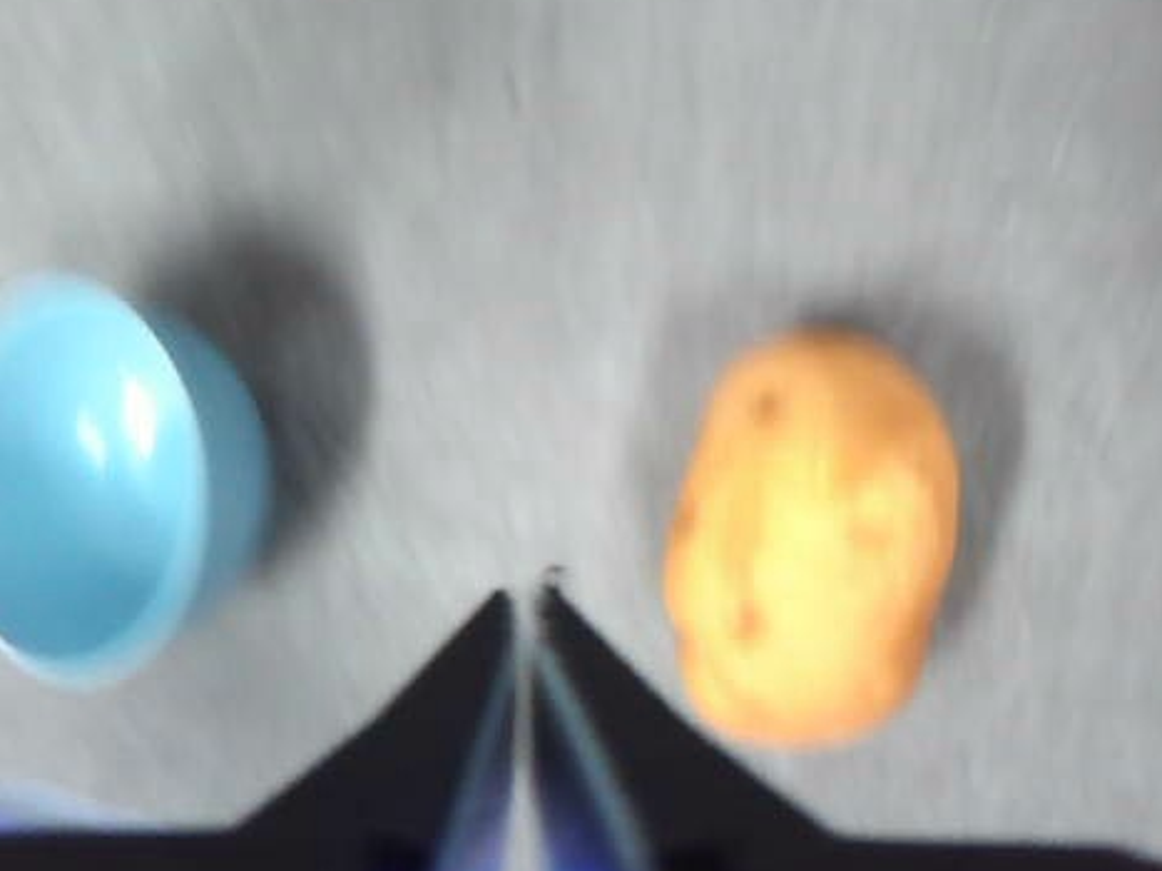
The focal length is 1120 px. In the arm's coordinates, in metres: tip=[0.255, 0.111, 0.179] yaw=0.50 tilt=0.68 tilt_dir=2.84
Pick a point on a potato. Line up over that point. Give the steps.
Potato: at (812, 536)
Spot straight below the gripper: (807, 571)
Error right in the picture: about 0.001 m
Error up in the picture: about 0.008 m
Picture right, in the arm's axes = (cos(yaw), sin(yaw)) = (cos(0.50), sin(0.50)) = (0.878, 0.479)
Picture up, in the arm's axes = (-sin(yaw), cos(yaw)) = (-0.479, 0.878)
Move = error right * picture right + error up * picture up = 0.001 * (0.878, 0.479) + 0.008 * (-0.479, 0.878) = (-0.003, 0.008) m
New position = tip + move = (0.255, 0.111) + (-0.003, 0.008) = (0.252, 0.119) m
Length of the move = sqrt((-0.003)^2 + 0.008^2) = 0.009 m
Lined up before moving (within 0.02 m)? 0.009 < 0.02, so yes
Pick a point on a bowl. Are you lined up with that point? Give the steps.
Bowl: at (93, 479)
Spot straight below the gripper: (807, 571)
Error right in the picture: about -0.269 m
Error up in the picture: about 0.021 m
Picture right, in the arm's axes = (cos(yaw), sin(yaw)) = (cos(0.50), sin(0.50)) = (0.878, 0.479)
Picture up, in the arm's axes = (-sin(yaw), cos(yaw)) = (-0.479, 0.878)
Move = error right * picture right + error up * picture up = -0.269 * (0.878, 0.479) + 0.021 * (-0.479, 0.878) = (-0.246, -0.110) m
New position = tip + move = (0.255, 0.111) + (-0.246, -0.110) = (0.009, 0.001) m
Length of the move = sqrt((-0.246)^2 + (-0.110)^2) = 0.269 m
Lined up (within 0.02 m)? 0.269 >= 0.02, so no
